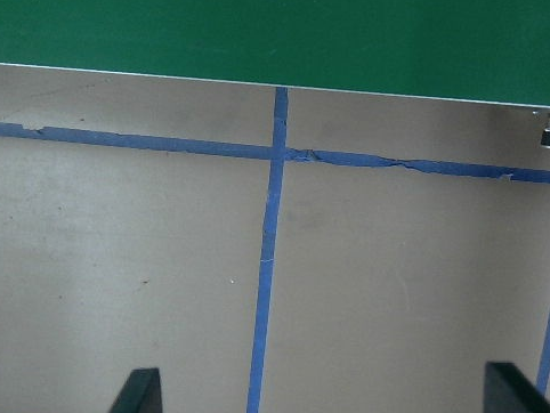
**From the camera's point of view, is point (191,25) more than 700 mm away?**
No.

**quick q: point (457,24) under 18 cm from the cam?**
No.

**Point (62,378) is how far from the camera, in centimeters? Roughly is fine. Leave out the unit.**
44

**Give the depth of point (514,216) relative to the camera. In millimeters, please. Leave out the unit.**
420

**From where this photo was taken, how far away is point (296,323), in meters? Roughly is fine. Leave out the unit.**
0.43

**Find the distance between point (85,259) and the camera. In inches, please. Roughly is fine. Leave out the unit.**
16

